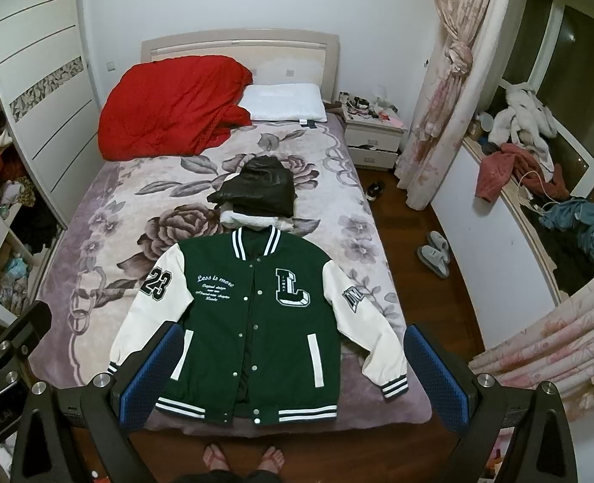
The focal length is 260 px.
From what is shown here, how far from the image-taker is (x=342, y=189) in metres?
1.14

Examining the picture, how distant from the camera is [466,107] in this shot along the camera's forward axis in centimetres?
107.0

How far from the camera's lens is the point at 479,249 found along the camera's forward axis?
1192 mm

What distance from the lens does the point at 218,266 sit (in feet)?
2.74

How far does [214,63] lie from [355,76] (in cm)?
100.1

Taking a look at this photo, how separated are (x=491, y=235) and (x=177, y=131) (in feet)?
5.65

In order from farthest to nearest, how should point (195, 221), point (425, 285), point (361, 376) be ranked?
point (425, 285) > point (195, 221) > point (361, 376)

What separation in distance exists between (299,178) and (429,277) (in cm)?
94.4

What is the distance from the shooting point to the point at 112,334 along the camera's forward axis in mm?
658

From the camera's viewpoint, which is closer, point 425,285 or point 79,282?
point 79,282

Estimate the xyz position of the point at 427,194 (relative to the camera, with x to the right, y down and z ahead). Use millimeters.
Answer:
(873, -321, 1592)

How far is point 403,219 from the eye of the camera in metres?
1.67

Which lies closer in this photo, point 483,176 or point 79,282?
point 79,282

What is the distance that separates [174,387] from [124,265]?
1.612 feet

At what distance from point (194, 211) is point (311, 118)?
94.3 centimetres

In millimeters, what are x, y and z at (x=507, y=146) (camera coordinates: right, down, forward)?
(1161, -531, 1033)

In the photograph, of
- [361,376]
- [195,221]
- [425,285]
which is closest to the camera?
[361,376]

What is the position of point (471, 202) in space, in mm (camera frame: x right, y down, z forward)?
(1000, -231, 1259)

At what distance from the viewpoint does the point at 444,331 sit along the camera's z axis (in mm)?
1208

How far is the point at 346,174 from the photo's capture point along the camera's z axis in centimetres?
120.6

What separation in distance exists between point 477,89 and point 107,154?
209.2cm

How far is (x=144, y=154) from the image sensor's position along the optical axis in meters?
1.21
